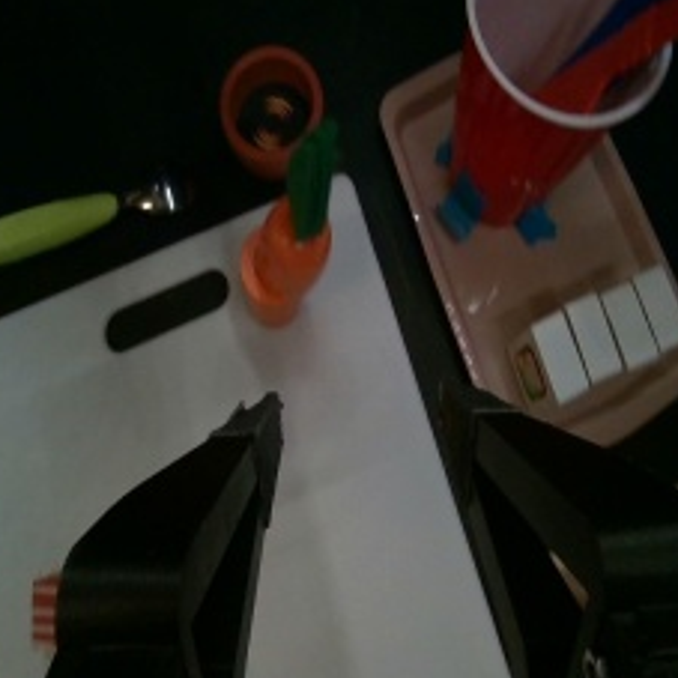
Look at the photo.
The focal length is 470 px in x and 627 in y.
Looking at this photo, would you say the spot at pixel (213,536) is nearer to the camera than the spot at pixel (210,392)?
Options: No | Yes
Yes
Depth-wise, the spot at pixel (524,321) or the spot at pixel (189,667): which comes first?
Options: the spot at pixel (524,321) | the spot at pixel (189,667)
the spot at pixel (189,667)
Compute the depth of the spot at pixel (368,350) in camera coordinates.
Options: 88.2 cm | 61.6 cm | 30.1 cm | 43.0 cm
30.1 cm
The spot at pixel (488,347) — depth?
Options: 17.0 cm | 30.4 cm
30.4 cm
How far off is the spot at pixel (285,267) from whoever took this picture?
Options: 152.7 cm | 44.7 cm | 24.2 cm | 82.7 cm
24.2 cm
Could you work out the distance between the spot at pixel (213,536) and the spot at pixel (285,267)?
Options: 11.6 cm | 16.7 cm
16.7 cm
